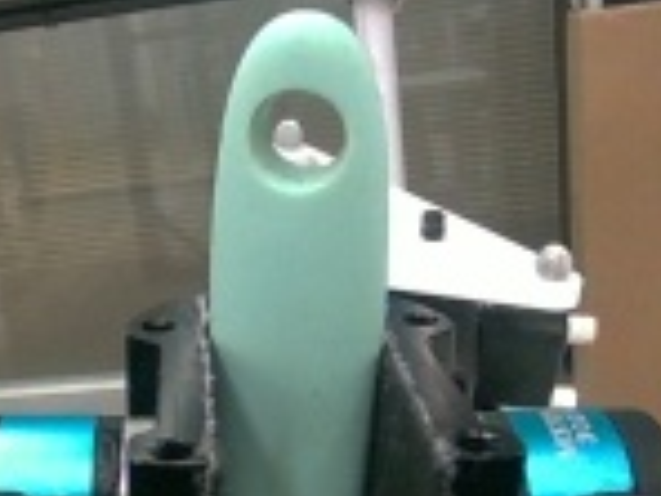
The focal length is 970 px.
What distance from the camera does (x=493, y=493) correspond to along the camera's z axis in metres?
0.077

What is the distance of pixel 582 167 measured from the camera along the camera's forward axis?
1.771 meters

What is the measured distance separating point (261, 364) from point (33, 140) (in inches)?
100.74

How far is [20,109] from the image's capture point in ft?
8.202

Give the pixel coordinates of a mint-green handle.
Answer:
(301, 256)

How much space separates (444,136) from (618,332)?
33.92 inches

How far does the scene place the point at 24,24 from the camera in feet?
3.621

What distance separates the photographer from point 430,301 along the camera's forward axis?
17.3 centimetres

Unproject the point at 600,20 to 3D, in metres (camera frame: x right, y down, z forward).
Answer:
(0.440, -0.376, 1.752)

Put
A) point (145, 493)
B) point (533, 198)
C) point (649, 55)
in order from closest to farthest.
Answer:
point (145, 493) → point (649, 55) → point (533, 198)

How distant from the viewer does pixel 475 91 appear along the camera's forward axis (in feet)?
8.225

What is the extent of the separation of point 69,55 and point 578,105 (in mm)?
1324

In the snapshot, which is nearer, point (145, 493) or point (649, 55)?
point (145, 493)

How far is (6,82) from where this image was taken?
248.8 centimetres

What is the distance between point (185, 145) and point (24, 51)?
0.480 metres

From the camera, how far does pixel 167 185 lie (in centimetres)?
254.5

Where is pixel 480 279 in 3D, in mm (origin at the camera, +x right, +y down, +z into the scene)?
(25, 6, 172)
